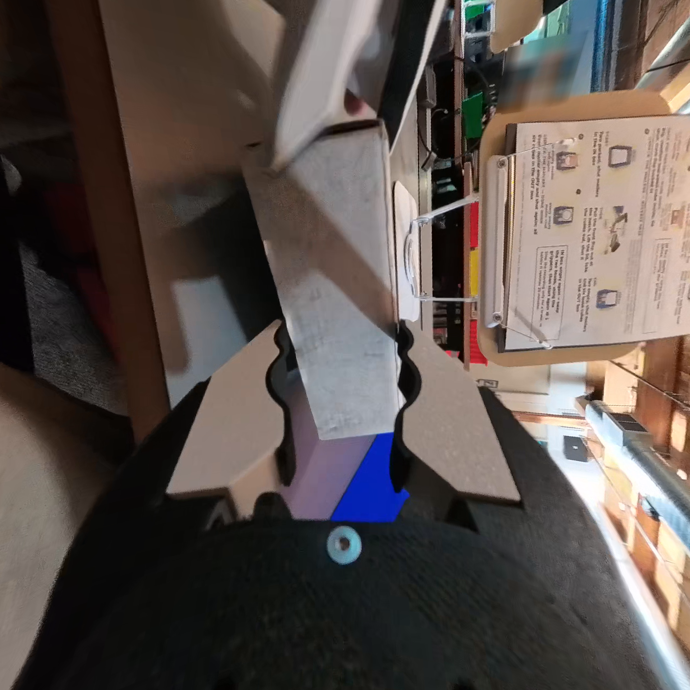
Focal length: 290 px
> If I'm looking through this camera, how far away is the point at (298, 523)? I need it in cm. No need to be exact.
5 centimeters or so.
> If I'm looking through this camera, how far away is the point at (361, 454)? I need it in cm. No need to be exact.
33 centimeters or so.
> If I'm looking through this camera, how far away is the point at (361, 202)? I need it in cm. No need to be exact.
11 centimeters or so.
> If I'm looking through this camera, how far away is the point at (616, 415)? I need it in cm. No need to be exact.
440 centimeters or so.
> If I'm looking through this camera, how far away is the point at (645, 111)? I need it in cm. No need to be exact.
36 centimeters or so.
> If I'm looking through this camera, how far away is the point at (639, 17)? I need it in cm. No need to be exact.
432 centimeters or so.
